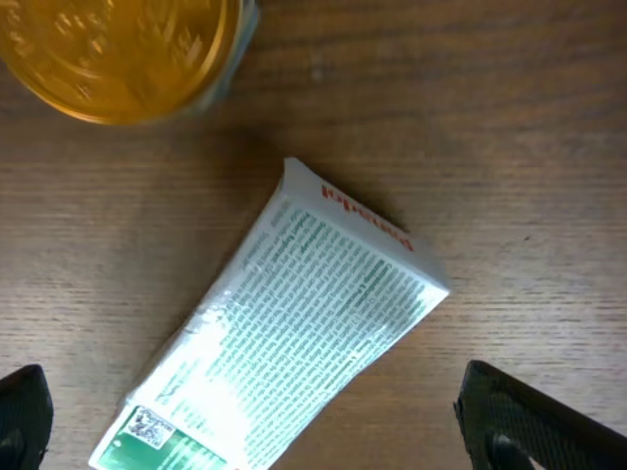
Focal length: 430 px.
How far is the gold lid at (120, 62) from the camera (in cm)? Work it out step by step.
Physical span ≈ 3.6 cm
Endpoints: (5, 62), (225, 62)
Span in pixels = 225 - 5 = 220 px
Distance from the camera = focal length × physical span / span in pixels = 430 × 3.6 / 220 = 7.0 cm
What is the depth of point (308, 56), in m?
0.112
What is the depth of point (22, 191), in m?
0.133
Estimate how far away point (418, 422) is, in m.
0.158
